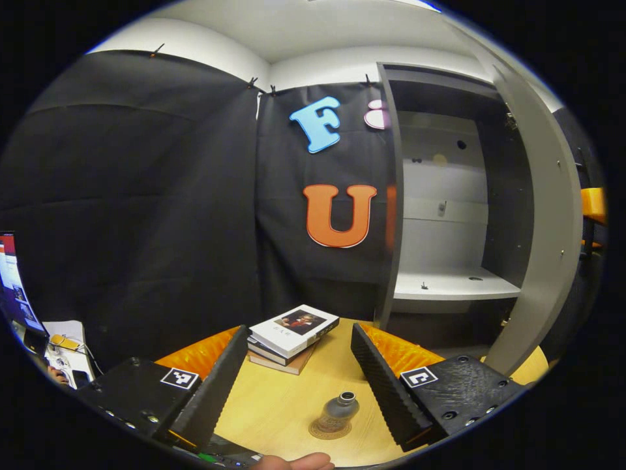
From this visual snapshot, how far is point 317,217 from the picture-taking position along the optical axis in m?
0.878

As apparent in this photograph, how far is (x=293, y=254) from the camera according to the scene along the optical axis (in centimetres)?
92.3

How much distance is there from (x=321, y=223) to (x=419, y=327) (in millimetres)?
591

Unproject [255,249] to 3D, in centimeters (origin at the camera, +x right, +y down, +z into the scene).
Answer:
(-26.7, 7.5, 94.8)

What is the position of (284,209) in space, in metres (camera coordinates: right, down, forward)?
(-0.127, -0.132, 0.926)

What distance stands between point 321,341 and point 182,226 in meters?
0.680

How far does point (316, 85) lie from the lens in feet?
2.781

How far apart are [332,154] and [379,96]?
1.516 feet

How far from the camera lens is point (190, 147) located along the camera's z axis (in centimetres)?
63.0

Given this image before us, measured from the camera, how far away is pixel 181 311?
25.26 inches

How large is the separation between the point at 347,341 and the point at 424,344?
0.973ft

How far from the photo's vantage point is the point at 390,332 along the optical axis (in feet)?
1.611

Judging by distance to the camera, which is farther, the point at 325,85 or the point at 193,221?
the point at 325,85

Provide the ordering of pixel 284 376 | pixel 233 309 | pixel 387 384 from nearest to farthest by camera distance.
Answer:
1. pixel 387 384
2. pixel 284 376
3. pixel 233 309

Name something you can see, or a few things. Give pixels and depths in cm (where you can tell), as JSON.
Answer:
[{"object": "bare shelf", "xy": [452, 286], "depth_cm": 38.4}, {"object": "coaster", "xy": [330, 430]}, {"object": "table", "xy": [280, 405]}]

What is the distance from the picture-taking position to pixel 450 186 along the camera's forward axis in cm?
53.5

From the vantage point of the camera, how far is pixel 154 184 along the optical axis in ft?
1.785

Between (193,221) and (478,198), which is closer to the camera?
(478,198)
